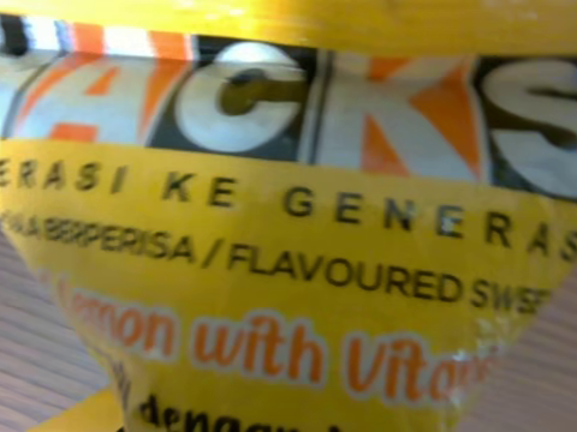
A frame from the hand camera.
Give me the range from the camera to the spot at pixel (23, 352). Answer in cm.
Approx. 12.0 cm
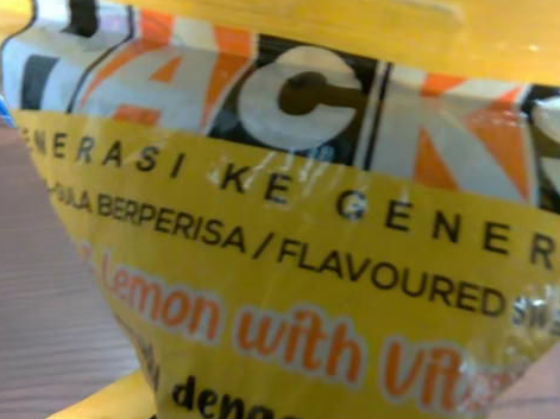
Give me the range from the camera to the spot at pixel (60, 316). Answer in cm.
Approx. 26.3 cm
